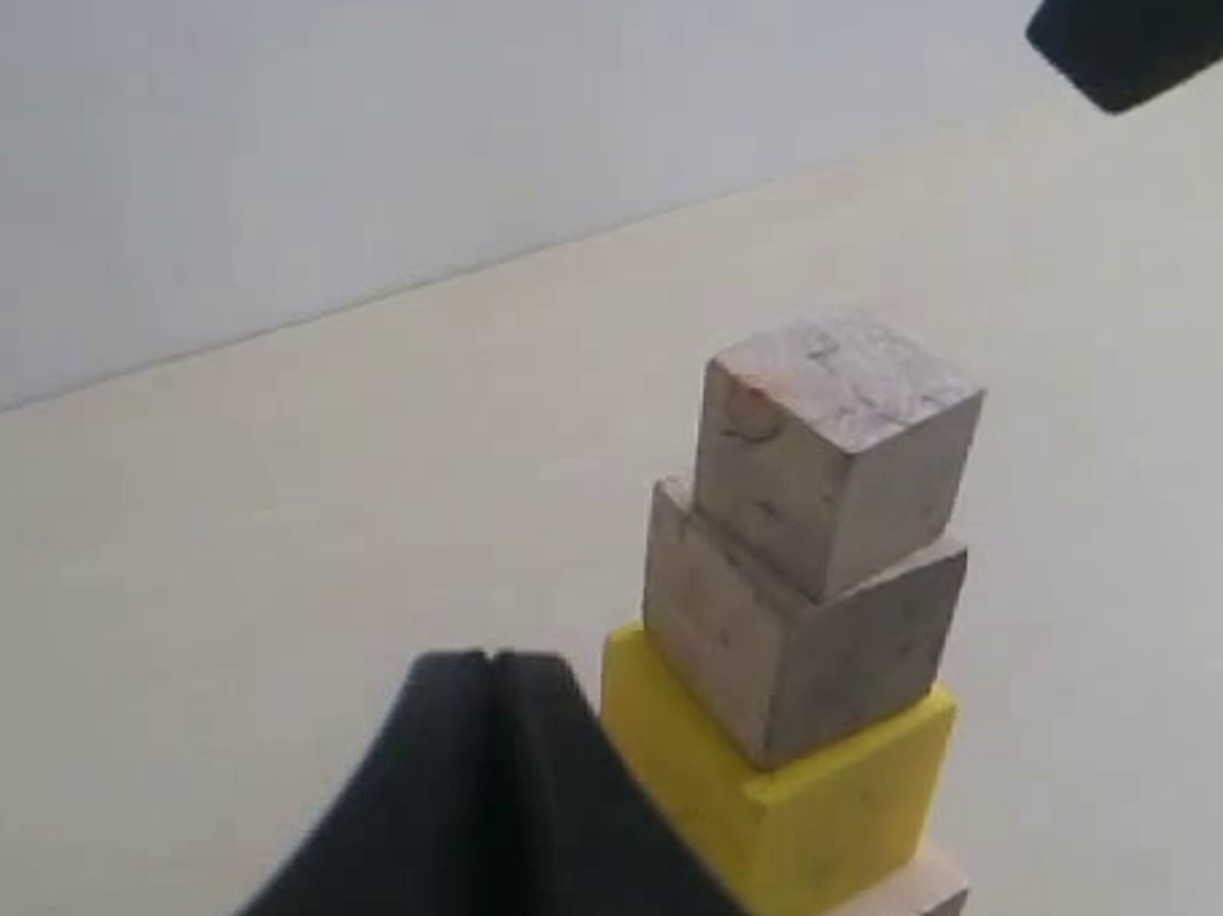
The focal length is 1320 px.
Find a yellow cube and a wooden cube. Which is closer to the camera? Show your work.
Yellow cube: at (801, 836), depth ≈ 31.0 cm
Wooden cube: at (836, 429), depth ≈ 25.6 cm
Compare the depths: 25.6 < 31.0
Answer: wooden cube
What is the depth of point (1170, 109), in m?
0.90
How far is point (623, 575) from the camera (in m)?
0.56
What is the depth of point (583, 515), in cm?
58.6
